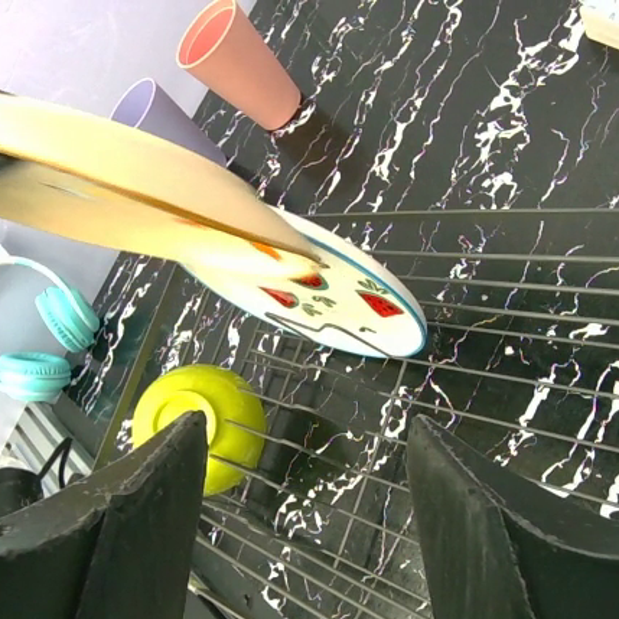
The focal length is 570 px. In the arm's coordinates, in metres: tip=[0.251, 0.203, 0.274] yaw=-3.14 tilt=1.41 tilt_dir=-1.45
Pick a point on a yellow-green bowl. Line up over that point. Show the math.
Yellow-green bowl: pixel (212, 390)
Going straight down, the gripper lands at: (571, 553)
Gap right in the picture ≈ -0.214 m
Gap up in the picture ≈ 0.130 m
Picture right, in the arm's axes = (cos(yaw), sin(yaw)) = (cos(-3.14), sin(-3.14)) = (-1.000, -0.002)
Picture up, in the arm's axes = (-sin(yaw), cos(yaw)) = (0.002, -1.000)
Move = gap right × picture right + gap up × picture up = -0.214 × (-1.000, -0.002) + 0.130 × (0.002, -1.000) = (0.214, -0.130) m
Target = tip + move = (0.251, 0.203) + (0.214, -0.130) = (0.465, 0.073) m
Distance to move = √(0.214² + (-0.130)²) = 0.250 m
Lined up before moving (within 0.02 m)? 0.250 ≥ 0.02, so no
